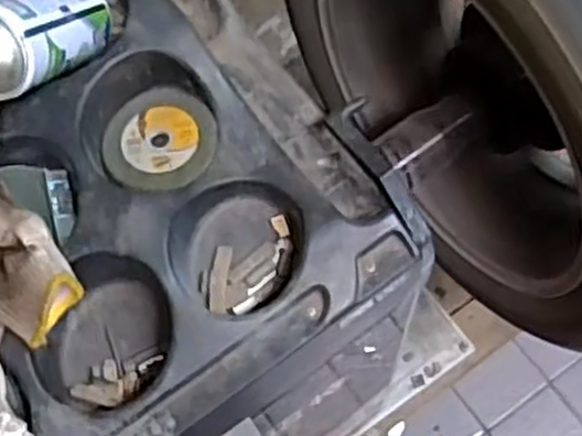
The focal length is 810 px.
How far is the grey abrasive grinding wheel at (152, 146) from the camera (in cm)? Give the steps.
Edges: (102, 139), (218, 139)
True span ≈ 9.7 cm
Apparent span = 218 − 102 = 116 px
Distance = focal length × true span ÷ apparent span = 810 × 9.7 ÷ 116 = 67.7 cm
